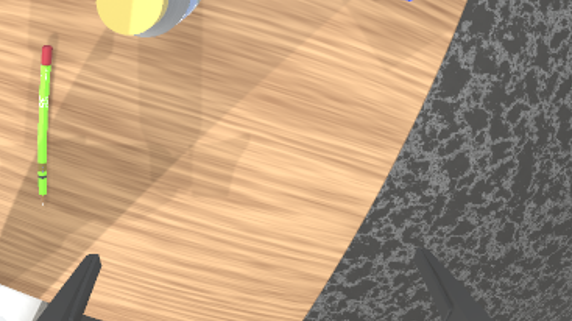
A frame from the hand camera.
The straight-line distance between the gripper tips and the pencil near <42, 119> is 0.230m.
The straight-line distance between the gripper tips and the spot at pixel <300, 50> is 0.177m.
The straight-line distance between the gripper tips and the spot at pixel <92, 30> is 0.210m.
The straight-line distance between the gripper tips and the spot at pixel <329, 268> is 0.248m.
